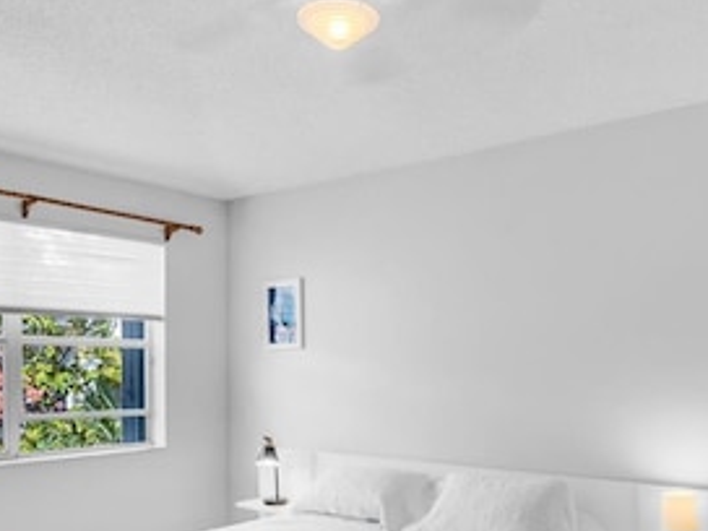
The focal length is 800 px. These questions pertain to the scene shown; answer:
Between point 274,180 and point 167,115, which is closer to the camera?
point 167,115

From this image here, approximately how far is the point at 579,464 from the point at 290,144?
2.16m

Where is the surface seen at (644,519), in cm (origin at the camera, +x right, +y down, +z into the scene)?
(130, 113, 343)

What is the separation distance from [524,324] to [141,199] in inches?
97.1

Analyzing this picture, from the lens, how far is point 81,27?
2819mm

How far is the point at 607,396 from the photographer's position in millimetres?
3711

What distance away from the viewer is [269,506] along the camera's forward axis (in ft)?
15.0

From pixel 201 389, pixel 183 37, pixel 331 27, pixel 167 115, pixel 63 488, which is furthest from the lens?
pixel 201 389

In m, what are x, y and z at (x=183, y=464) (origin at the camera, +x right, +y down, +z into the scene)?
(-1.08, 1.28, 5.04)

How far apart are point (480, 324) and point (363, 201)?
3.58ft

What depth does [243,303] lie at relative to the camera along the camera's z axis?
5361mm

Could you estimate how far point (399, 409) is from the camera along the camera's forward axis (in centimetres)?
449

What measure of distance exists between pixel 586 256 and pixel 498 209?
56 cm

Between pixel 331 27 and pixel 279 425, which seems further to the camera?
pixel 279 425

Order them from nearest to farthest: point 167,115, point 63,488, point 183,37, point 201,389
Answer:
point 183,37 < point 167,115 < point 63,488 < point 201,389

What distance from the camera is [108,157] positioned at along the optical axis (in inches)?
175

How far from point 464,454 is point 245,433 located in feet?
5.55

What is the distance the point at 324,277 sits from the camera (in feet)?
16.2

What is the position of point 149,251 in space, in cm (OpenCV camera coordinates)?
(-126, -7, 502)

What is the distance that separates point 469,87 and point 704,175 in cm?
113

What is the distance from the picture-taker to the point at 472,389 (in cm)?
420

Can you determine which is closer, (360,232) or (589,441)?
(589,441)

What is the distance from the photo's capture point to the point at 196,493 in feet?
16.7
